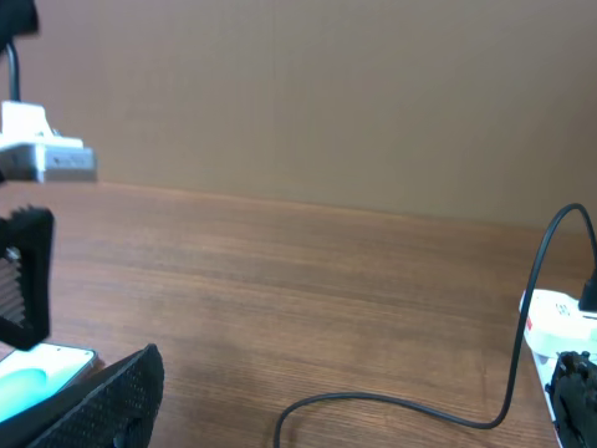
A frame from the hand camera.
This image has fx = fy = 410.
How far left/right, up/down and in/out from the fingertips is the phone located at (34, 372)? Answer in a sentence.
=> In the end effector's own frame, reaching the phone located at (34, 372) takes a move of 25.3 cm to the left, 16.4 cm down and 16.1 cm forward.
